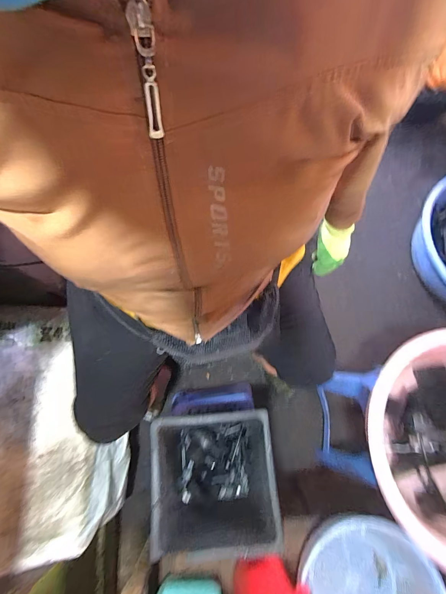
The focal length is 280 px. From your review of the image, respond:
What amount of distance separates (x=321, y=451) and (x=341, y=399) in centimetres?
22.0

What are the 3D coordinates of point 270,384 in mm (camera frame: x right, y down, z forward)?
(187, 345, 1101)

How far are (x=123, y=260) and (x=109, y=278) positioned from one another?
0.098 feet

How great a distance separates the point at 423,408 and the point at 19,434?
93.2cm

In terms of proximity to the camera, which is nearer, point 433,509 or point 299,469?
point 433,509

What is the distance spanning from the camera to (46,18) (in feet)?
0.349

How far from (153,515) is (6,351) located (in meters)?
0.532

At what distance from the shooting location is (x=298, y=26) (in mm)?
116

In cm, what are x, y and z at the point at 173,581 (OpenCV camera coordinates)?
(-9.6, 55.2, 54.1)

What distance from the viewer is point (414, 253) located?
45.57 inches

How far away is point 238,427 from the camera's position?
2.421 ft

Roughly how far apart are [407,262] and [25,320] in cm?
146.1

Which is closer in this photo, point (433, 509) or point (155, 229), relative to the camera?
point (155, 229)

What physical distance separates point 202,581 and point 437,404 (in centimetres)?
60.8

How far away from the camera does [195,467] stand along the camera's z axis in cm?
70.6

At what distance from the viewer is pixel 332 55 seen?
0.130 m

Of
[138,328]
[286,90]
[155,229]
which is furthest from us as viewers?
[138,328]

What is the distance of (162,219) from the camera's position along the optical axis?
187mm

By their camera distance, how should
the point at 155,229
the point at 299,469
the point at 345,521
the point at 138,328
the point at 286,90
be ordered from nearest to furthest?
1. the point at 286,90
2. the point at 155,229
3. the point at 138,328
4. the point at 345,521
5. the point at 299,469

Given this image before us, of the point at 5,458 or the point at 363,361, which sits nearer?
the point at 5,458

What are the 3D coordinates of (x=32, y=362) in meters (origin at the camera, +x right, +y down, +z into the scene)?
(-0.493, 0.171, 0.725)

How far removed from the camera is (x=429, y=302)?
1169mm

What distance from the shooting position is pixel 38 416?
0.696m
